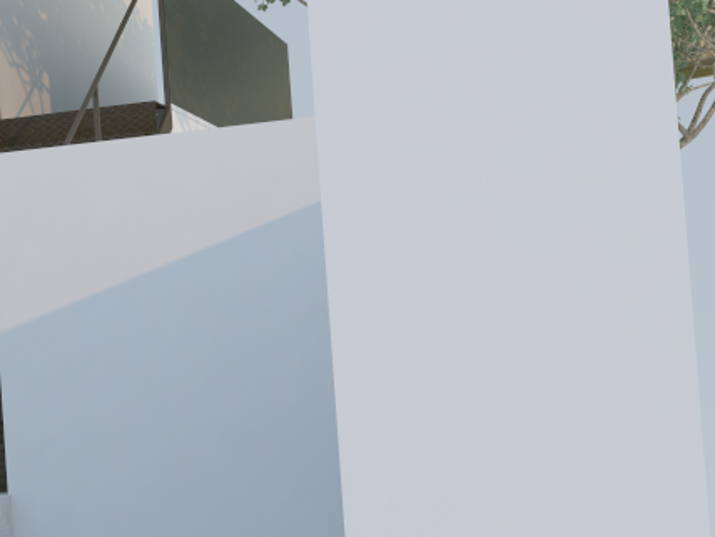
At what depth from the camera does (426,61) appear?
2039 mm

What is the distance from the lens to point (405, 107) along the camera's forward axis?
2042 millimetres

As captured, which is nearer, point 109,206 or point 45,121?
point 109,206

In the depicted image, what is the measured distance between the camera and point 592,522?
1.95m

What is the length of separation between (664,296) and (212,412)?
175 inches

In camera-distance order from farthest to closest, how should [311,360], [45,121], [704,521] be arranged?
[45,121]
[311,360]
[704,521]

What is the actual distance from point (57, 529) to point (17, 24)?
178 inches

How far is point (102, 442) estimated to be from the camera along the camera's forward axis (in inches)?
250

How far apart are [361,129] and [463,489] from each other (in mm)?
512

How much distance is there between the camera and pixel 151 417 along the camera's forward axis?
6.31 metres

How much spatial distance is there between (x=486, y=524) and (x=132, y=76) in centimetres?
1034

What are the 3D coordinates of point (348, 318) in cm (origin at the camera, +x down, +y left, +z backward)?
(7, 1, -204)

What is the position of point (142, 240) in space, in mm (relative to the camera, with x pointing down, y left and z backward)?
(-122, 929, -6365)

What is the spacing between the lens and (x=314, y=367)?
20.3ft

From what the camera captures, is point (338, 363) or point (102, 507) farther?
point (102, 507)

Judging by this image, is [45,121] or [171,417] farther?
[45,121]

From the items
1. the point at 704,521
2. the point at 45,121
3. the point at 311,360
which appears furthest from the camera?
the point at 45,121

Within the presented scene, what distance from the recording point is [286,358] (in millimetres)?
6200

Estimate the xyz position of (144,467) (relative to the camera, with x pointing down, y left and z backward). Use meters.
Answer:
(0.86, 0.92, -6.30)

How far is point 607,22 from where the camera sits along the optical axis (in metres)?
1.99

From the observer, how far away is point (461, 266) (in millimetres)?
2011

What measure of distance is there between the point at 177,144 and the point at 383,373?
4.46 metres

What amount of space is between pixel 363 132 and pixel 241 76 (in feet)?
29.2
